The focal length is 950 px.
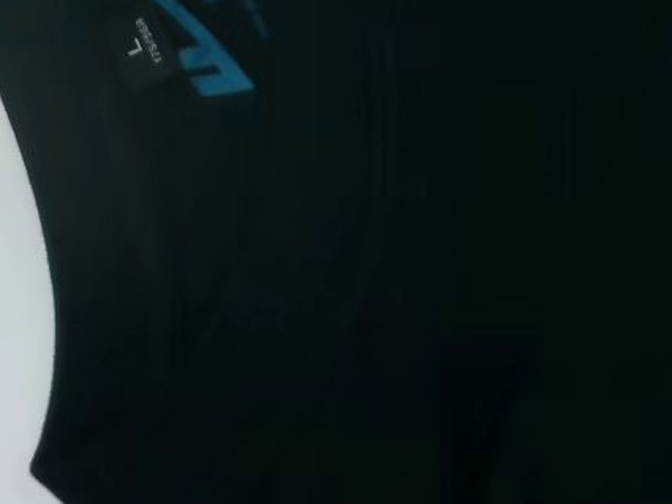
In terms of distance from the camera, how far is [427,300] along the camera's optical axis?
215 millimetres

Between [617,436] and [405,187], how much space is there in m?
0.07

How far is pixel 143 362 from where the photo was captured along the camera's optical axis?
0.21 m

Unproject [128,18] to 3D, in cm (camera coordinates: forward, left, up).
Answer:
(22.8, 4.8, 5.5)

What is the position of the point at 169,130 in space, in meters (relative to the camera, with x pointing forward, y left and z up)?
(0.223, 0.038, 0.028)

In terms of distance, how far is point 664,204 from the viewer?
21.7 centimetres

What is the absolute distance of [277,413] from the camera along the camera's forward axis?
212mm

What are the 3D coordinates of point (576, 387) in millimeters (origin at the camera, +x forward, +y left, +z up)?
(210, -53, -30)

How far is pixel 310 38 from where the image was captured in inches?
8.89

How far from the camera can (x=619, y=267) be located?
8.46 inches

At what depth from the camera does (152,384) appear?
21.4cm

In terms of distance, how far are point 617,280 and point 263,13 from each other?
0.336 feet

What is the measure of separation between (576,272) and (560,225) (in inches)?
0.45

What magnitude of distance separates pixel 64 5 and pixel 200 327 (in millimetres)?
83

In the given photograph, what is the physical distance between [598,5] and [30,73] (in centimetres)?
13.3

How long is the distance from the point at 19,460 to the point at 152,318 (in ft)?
0.14

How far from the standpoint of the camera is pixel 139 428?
0.21 metres

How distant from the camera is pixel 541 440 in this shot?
0.684ft
